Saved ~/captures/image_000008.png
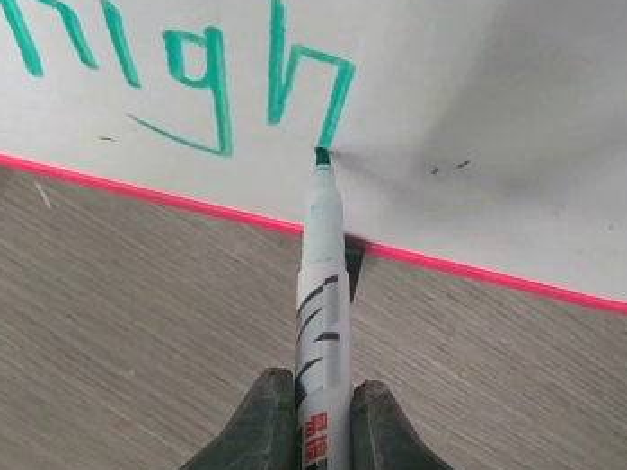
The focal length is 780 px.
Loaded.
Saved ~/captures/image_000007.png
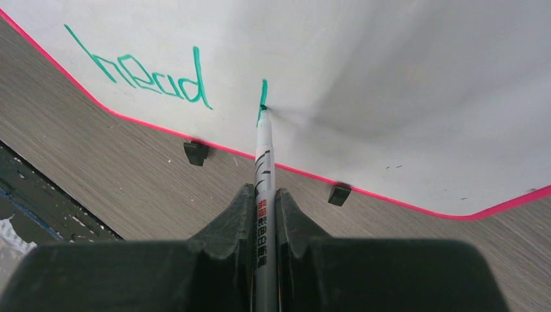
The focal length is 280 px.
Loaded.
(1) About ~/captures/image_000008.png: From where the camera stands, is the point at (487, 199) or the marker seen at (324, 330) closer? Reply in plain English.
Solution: The marker seen at (324, 330) sits closer.
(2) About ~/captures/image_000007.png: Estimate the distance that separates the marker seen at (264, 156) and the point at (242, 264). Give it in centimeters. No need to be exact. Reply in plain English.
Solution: Approximately 8 cm.
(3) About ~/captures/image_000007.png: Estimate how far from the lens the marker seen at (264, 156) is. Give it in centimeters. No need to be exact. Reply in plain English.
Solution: It's 15 cm away.
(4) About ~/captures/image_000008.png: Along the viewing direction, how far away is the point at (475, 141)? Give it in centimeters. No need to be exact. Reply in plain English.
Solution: 15 cm.
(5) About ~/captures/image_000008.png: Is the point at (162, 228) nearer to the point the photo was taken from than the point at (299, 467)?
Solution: no
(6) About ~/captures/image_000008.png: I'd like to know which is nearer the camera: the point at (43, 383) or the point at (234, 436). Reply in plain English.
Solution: The point at (234, 436) is in front.
